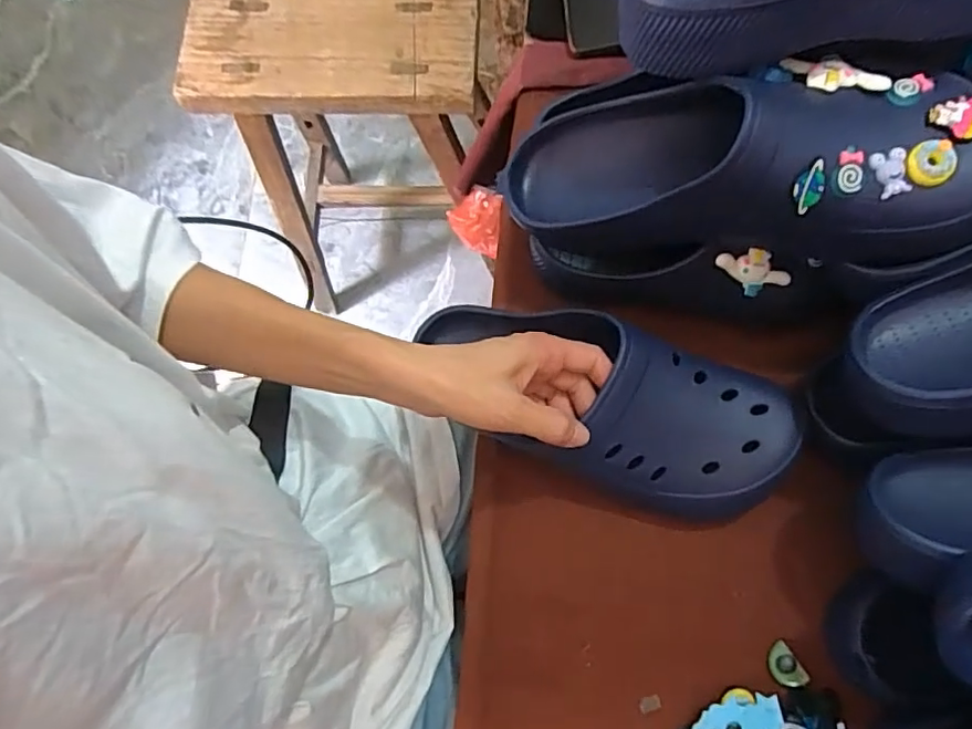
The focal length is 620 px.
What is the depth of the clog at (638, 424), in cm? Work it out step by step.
Endpoints: (416, 329), (783, 476)
True span ≈ 27.3 cm
Apparent span = √((783 − 416)² + (476 − 329)²) = 395 px
Depth = focal length × true span / apparent span = 620 × 27.3 / 395 = 42.9 cm
